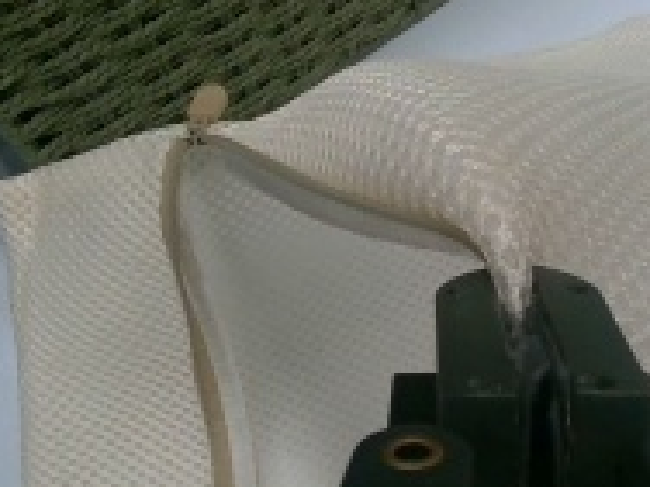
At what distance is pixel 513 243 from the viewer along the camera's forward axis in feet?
0.393

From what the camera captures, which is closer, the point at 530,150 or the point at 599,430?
the point at 599,430

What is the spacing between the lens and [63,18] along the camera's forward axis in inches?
11.20

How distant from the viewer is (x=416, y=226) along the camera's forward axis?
0.152m

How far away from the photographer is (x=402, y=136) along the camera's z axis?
0.153m

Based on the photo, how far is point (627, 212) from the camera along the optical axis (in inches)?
6.66

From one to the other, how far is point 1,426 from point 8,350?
34 mm

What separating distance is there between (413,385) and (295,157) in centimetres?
9.3

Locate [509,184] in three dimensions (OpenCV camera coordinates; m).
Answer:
(0.035, -0.011, 0.141)

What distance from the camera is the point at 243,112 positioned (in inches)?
13.69

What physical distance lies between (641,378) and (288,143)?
0.119 m

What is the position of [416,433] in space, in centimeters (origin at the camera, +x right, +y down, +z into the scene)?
(0.9, 1.9, 7.4)

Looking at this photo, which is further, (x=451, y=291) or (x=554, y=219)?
(x=554, y=219)

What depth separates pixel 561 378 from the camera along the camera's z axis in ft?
0.261

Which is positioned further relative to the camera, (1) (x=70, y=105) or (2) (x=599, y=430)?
(1) (x=70, y=105)

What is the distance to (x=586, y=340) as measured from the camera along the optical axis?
0.281ft

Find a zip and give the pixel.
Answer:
(216, 357)

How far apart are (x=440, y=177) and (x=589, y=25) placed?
25.5 cm
